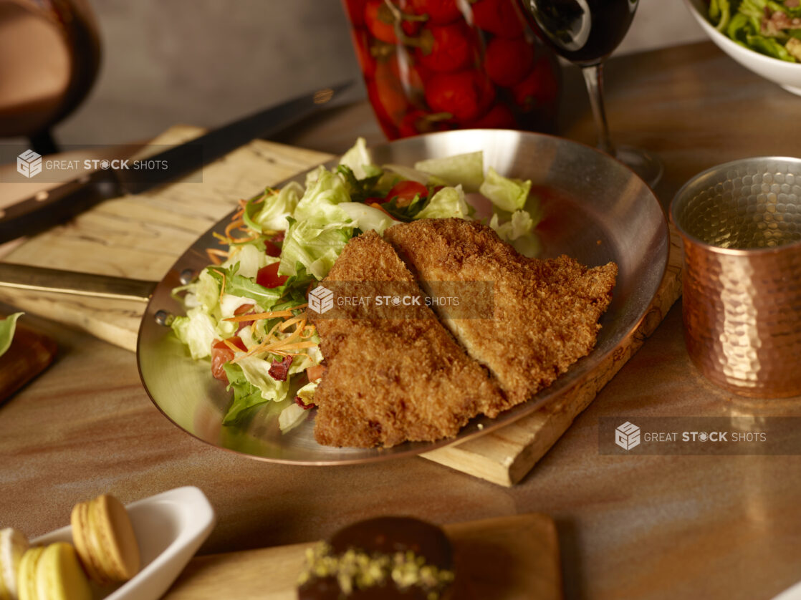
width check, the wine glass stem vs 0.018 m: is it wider Nope.
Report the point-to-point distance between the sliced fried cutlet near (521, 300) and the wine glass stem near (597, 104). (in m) 0.195 m.
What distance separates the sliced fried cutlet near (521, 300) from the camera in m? 0.566 m.
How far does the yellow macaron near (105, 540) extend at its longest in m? 0.039 m.
